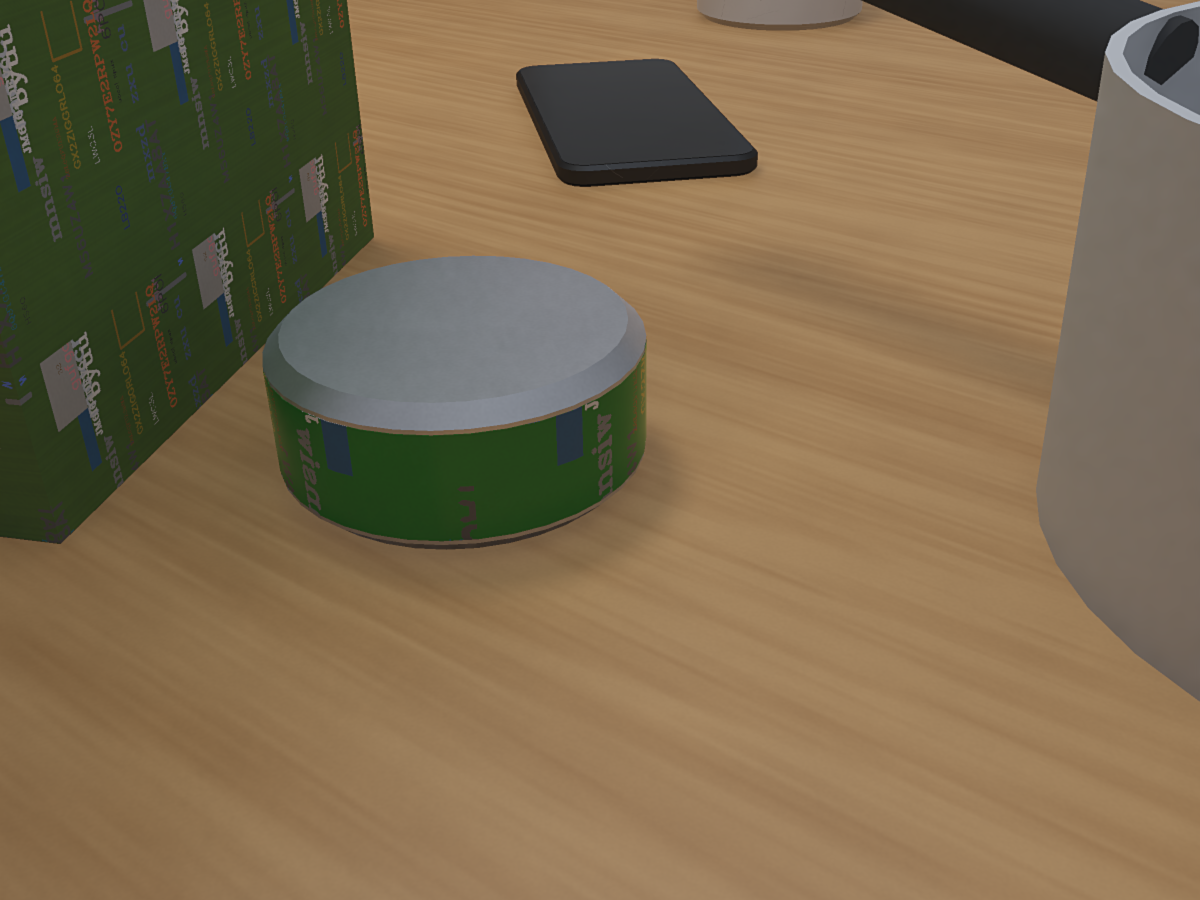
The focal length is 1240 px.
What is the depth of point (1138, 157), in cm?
20.6
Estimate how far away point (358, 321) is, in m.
0.275
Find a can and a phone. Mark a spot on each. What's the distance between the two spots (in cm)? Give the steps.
Can: pixel (458, 400), depth ≈ 24.3 cm
Phone: pixel (630, 124), depth ≈ 50.0 cm
Difference across the image ≈ 12.8 cm
Depth difference = 50.0 − 24.3 = 25.7 cm
Straight-line distance = √(difference across the image² + depth difference²) = √(12.8² + 25.7²) = 28.7 cm
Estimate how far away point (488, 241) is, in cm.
41.3
